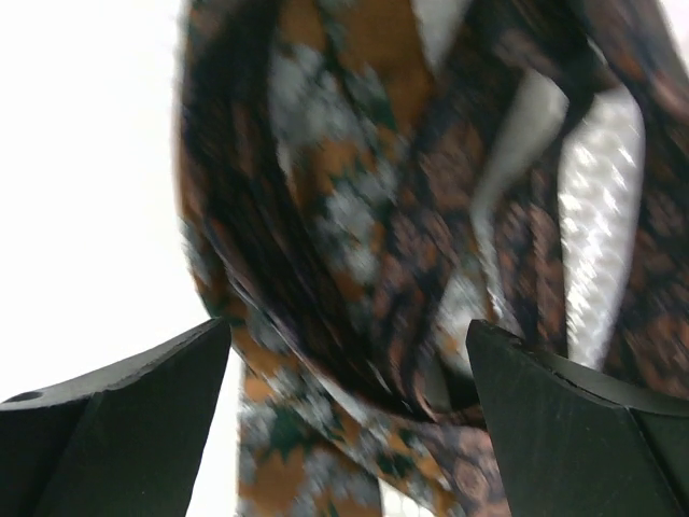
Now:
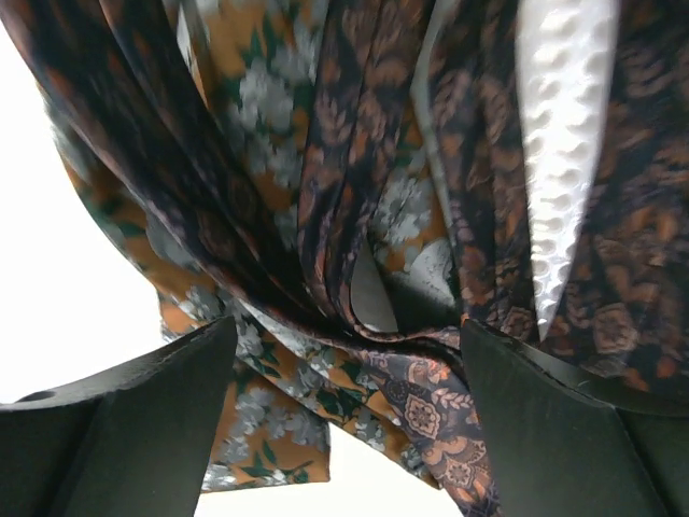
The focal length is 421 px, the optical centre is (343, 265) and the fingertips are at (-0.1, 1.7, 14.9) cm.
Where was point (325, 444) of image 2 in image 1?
[380, 504]
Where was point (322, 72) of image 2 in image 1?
[401, 198]
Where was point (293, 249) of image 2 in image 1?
[363, 333]
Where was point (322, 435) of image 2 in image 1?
[378, 495]
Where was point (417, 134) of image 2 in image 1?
[473, 243]
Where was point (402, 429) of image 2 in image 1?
[448, 488]
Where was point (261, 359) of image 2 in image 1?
[329, 426]
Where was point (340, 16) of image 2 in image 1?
[418, 158]
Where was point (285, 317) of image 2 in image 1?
[352, 390]
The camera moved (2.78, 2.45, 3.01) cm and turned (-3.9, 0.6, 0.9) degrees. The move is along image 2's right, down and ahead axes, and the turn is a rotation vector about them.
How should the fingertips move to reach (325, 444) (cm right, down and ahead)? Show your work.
Same point in image 1: (380, 504)
Lens distortion: small
With the camera's turn undone = (380, 504) rotated by (3.9, -0.6, -0.9) degrees = (378, 467)
Disparity in x = 378 - 325 = 53 px
Pixels from centre = 378 - 343 = 35 px
Depth = (focal length × move right - pixels from centre × move ahead) / disparity = (421 × 2.78 - 35 × 3.01) / 53 = (1170.38 - 105.35) / 53 = 1065.03 / 53 = 20.1 cm
Right of the camera = (x - centre x) × depth / focal length = (325 - 343) × 20.1 / 421 = -0.9 cm
Down from the camera = (y - centre y) × depth / focal length = (444 - 265) × 20.1 / 421 = 8.5 cm
From the fingertips = (right, down, depth) - fingertips = (-0.9, 8.5, 20.1) - (-0.1, 1.7, 14.9) = (-0.8, 6.8, 5.2) cm
Between the fingers? no
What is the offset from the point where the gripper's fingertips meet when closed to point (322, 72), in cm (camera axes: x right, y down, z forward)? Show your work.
Same point in image 1: (401, 198)
Lens distortion: small
With the camera's turn undone = (401, 198) rotated by (3.9, -0.6, -0.9) degrees = (396, 167)
Disparity in y = 167 - 72 = 95 px
Pixels from centre = 167 - 265 = -98 px
Depth = (focal length × move down - pixels from centre × move ahead) / disparity = (421 × 2.45 - (-98) × 3.01) / 95 = (1031.45 - (-294.98)) / 95 = 1326.43 / 95 = 14.0 cm
Right of the camera = (x - centre x) × depth / focal length = (322 - 343) × 14.0 / 421 = -0.7 cm
Down from the camera = (y - centre y) × depth / focal length = (72 - 265) × 14.0 / 421 = -6.4 cm
From the fingertips = (right, down, depth) - fingertips = (-0.7, -6.4, 14.0) - (-0.1, 1.7, 14.9) = (-0.6, -8.1, -0.9) cm
Between the fingers? no
